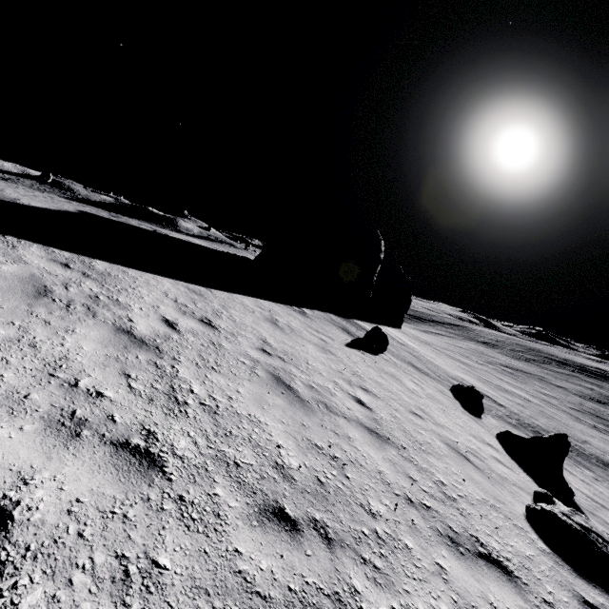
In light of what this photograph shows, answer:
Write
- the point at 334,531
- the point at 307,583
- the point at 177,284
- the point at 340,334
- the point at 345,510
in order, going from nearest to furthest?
the point at 307,583
the point at 334,531
the point at 345,510
the point at 177,284
the point at 340,334

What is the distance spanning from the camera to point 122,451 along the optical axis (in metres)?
2.58

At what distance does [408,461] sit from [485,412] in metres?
10.9

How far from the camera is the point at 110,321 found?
4617mm

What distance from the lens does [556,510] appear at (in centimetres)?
535

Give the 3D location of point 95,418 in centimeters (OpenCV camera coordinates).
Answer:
(-190, 103, 277)

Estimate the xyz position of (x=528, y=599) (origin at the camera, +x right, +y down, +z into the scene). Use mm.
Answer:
(2426, 3189, 3297)

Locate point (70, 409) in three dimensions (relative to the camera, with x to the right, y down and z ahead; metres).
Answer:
(-2.09, 0.94, 2.72)

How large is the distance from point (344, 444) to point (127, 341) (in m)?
3.49

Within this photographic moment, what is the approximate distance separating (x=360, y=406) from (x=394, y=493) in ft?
7.79

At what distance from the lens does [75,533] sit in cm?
188

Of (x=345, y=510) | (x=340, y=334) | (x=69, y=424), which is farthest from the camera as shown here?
(x=340, y=334)

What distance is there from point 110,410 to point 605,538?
26.6 ft

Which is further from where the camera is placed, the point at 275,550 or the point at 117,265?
the point at 117,265

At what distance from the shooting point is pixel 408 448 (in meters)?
5.50

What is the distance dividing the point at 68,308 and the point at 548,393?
38.8 meters

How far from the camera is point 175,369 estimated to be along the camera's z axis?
4.23 meters

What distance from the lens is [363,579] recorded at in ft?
8.35

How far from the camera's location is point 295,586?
2.22 meters

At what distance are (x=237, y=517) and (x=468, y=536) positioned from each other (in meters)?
3.17

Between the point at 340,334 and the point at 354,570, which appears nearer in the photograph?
the point at 354,570

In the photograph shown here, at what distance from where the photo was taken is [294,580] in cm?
225

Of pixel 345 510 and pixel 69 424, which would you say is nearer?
pixel 69 424
